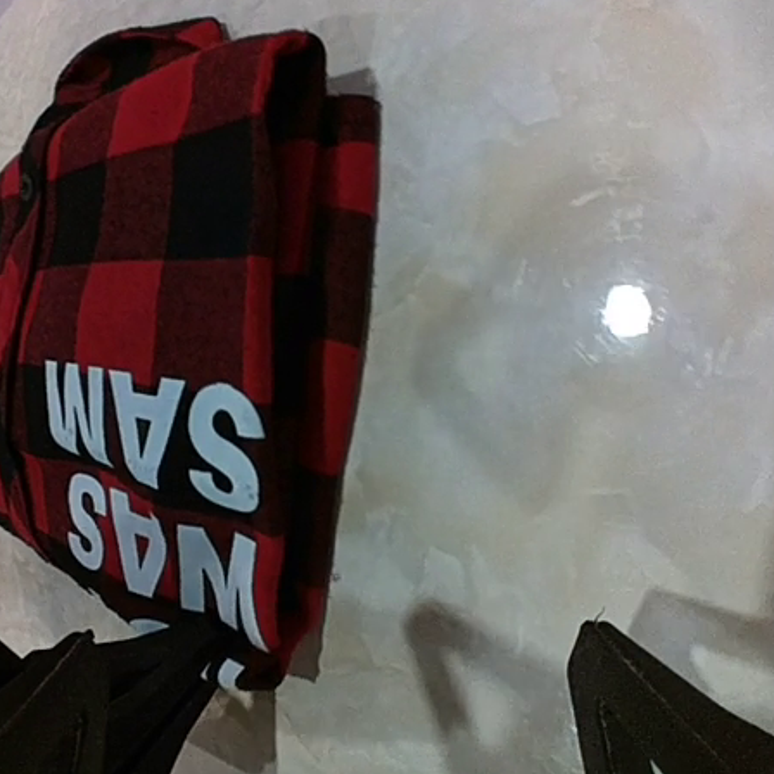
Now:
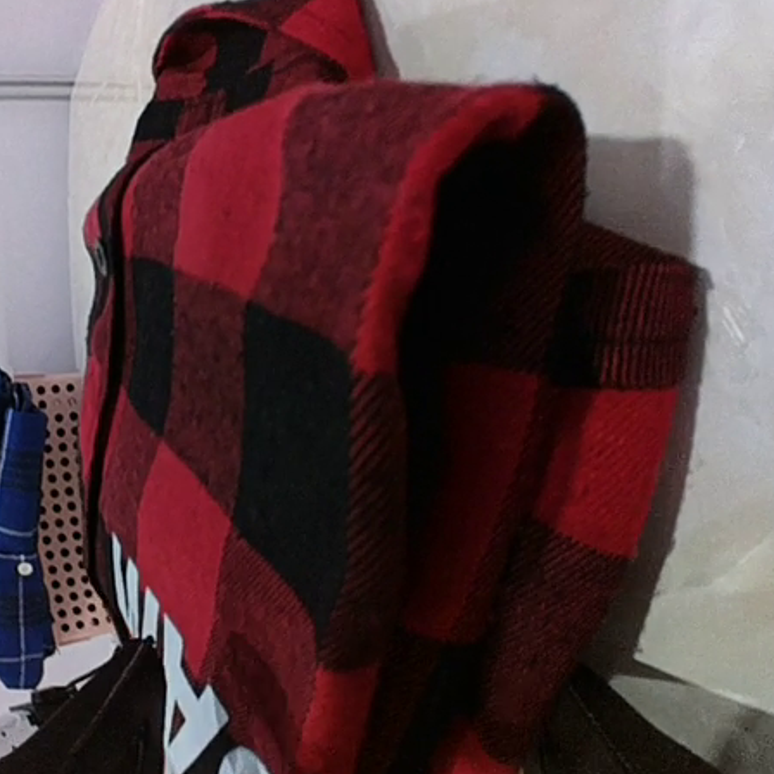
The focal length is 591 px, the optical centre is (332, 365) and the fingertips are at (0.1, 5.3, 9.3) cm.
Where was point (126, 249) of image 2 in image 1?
[51, 174]
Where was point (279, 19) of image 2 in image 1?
[175, 33]
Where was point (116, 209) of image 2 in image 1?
[43, 153]
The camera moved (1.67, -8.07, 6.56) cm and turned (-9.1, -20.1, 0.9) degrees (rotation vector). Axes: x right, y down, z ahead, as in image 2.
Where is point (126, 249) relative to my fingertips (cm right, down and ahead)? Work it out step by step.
Match in image 1: (51, 174)
Lens distortion: too large to triangulate
Depth: about 15.2 cm
Right of the camera: about -5.6 cm
Down from the camera: about -3.2 cm
From the fingertips = (right, down, depth) - fingertips = (-5.6, -3.2, 15.2) - (0.1, 5.3, 9.3) = (-5.7, -8.5, 5.9) cm
Between the fingers? no
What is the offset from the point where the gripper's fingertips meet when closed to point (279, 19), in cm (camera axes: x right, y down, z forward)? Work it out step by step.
Match in image 1: (175, 33)
Lens distortion: too large to triangulate
Depth: about 11.8 cm
Right of the camera: about -1.2 cm
Down from the camera: about -7.9 cm
From the fingertips = (right, down, depth) - fingertips = (-1.2, -7.9, 11.8) - (0.1, 5.3, 9.3) = (-1.3, -13.2, 2.5) cm
Between the fingers? no
